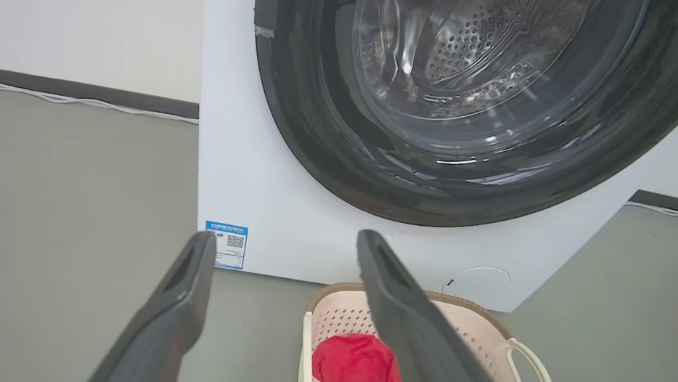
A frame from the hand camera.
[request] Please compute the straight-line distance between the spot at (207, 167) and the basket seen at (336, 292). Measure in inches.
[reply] 10.2
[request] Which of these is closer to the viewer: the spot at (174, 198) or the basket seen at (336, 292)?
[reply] basket seen at (336, 292)
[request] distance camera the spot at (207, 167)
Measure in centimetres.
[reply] 50.3
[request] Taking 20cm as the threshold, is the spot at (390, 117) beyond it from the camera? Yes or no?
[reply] Yes
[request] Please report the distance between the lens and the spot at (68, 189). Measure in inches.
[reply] 27.6
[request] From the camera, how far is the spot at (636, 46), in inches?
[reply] 16.3
